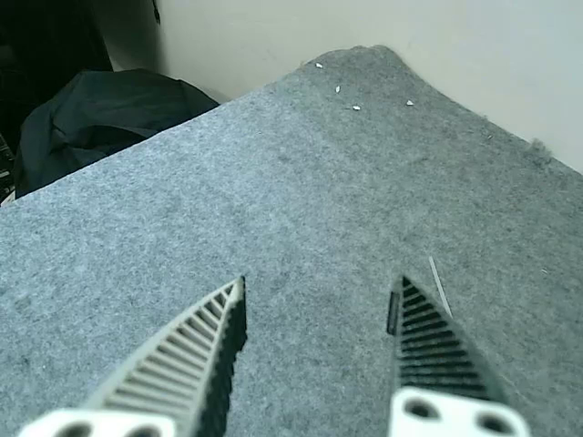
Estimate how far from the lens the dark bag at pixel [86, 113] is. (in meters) Roughly 0.654 m.
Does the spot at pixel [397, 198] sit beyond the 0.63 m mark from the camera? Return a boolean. False
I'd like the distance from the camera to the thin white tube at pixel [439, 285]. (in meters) It's 0.342 m away.
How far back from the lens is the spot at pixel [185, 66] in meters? I'd estimate 1.108 m.
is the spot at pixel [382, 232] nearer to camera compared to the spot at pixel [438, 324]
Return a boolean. False
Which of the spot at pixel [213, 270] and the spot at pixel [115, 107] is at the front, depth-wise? The spot at pixel [213, 270].
